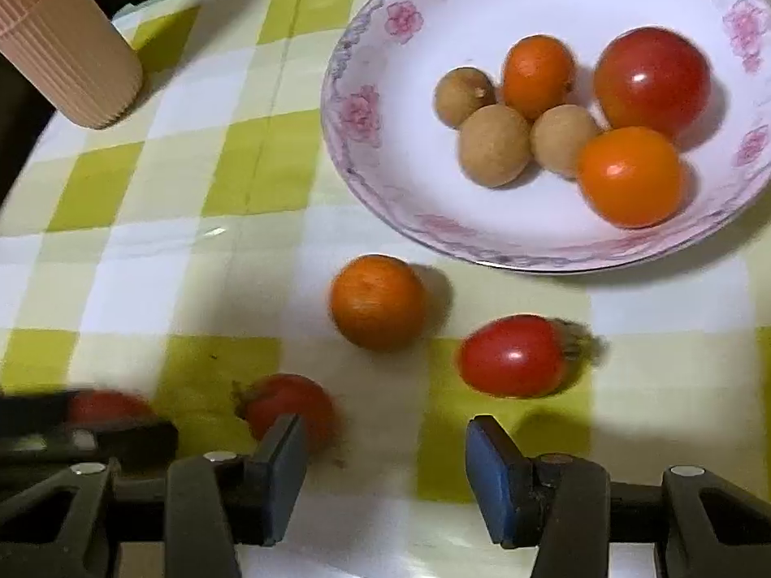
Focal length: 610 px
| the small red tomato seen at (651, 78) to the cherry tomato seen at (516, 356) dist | 3.9 in |
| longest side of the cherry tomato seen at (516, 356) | 1.4 in |
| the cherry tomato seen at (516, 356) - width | 1.0 in |
